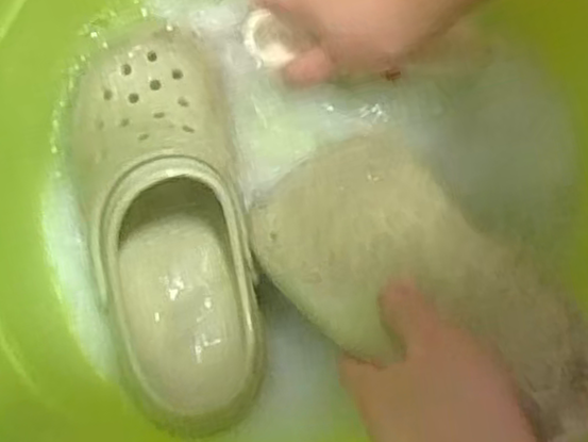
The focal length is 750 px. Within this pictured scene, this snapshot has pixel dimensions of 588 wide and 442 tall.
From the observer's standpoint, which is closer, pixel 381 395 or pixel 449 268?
pixel 381 395

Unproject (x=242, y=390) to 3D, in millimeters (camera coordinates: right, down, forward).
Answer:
(-29, 96, 428)

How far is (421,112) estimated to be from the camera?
0.522 metres

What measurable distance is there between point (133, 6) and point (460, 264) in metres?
0.289

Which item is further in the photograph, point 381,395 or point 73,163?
point 73,163

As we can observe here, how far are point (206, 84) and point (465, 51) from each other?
6.93 inches

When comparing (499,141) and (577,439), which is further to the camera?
(499,141)

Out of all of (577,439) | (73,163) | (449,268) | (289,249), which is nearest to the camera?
(577,439)

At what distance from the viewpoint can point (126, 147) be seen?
18.16 inches

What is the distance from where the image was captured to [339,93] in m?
0.529

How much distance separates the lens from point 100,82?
48.6cm

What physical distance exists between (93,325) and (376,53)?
0.241 meters

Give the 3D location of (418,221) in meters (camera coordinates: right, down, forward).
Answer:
(0.068, 0.000, 0.410)

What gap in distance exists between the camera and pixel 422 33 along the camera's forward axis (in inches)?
17.60

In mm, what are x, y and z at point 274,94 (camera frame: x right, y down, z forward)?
(-14, -89, 531)

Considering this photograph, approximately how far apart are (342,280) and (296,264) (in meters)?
0.032

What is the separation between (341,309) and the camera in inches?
15.33

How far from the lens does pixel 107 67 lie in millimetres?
489

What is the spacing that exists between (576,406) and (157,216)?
285 mm

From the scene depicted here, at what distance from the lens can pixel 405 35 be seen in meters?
0.453

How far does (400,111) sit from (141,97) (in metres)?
0.178

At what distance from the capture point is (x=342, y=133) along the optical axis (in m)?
0.528

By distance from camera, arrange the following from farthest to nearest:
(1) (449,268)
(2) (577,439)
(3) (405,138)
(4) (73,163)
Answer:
(3) (405,138)
(4) (73,163)
(1) (449,268)
(2) (577,439)
